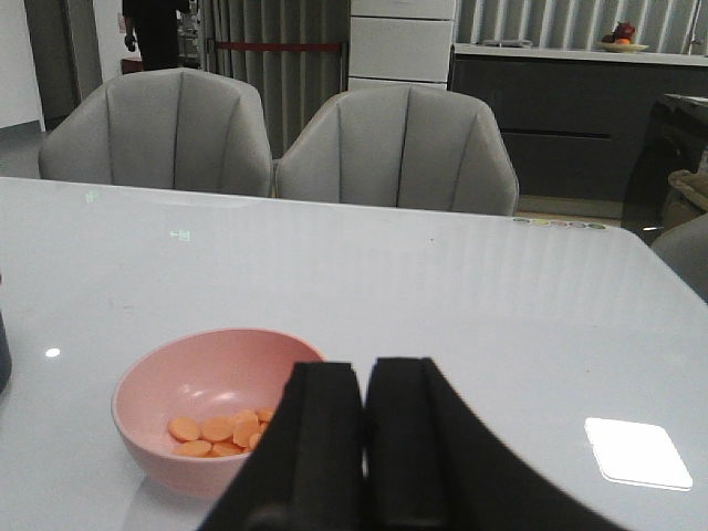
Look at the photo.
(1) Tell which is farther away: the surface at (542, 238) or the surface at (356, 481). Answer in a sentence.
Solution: The surface at (542, 238) is further away.
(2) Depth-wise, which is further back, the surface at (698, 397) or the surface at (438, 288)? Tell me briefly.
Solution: The surface at (438, 288).
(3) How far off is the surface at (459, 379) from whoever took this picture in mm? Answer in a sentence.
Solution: I'd say 455 millimeters.
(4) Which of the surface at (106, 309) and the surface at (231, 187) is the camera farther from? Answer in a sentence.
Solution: I'd go with the surface at (231, 187).
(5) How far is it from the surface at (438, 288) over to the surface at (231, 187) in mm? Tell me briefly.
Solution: roughly 647 millimeters
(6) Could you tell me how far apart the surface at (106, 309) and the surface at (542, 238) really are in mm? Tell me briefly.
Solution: Around 569 millimeters.
